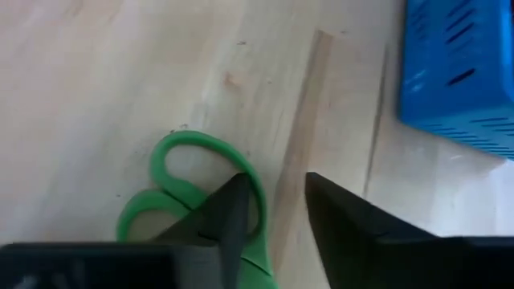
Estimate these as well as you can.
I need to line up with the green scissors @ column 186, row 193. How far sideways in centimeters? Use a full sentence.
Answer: In the left-right direction, the green scissors @ column 186, row 193 are displaced from the claw by 3.7 centimetres to the left.
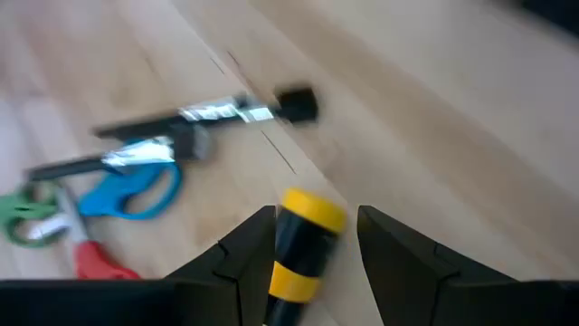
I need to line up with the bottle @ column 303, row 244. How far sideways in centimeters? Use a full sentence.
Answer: In the left-right direction, the bottle @ column 303, row 244 is displaced from the claw by 0.5 centimetres to the left.
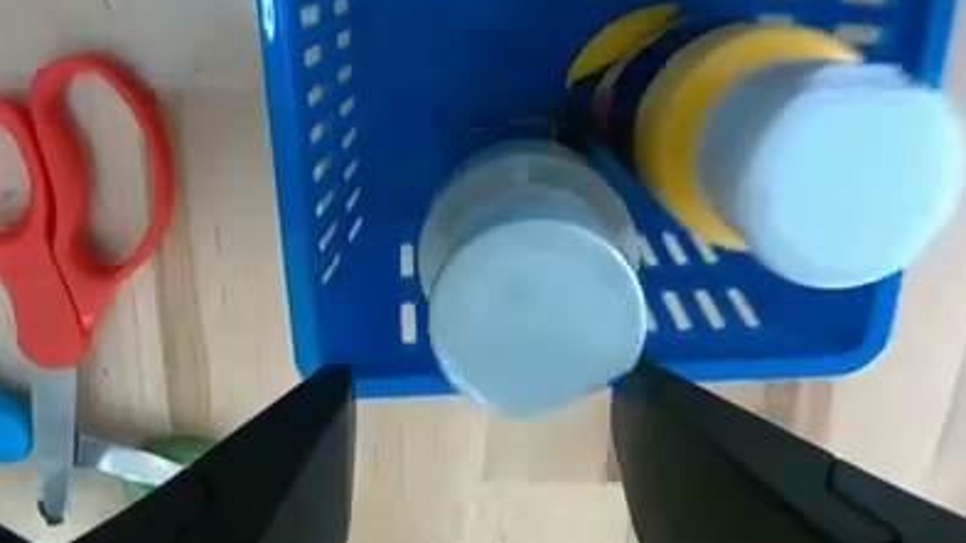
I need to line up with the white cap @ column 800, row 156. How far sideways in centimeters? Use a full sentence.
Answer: In the left-right direction, the white cap @ column 800, row 156 is displaced from the claw by 3.3 centimetres to the right.
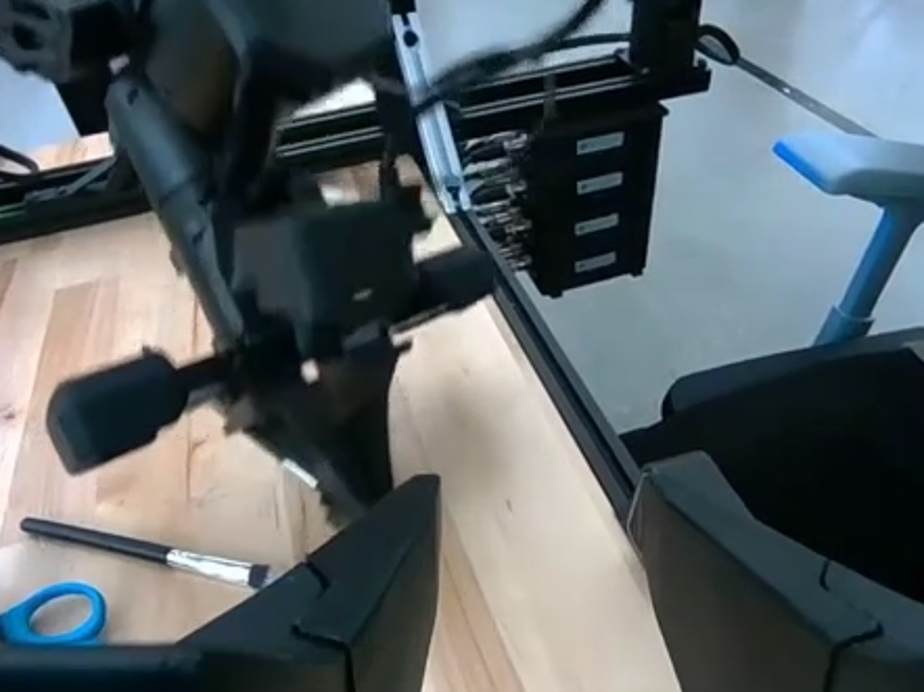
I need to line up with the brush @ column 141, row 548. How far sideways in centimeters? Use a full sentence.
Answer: In the left-right direction, the brush @ column 141, row 548 is displaced from the claw by 16.3 centimetres to the left.
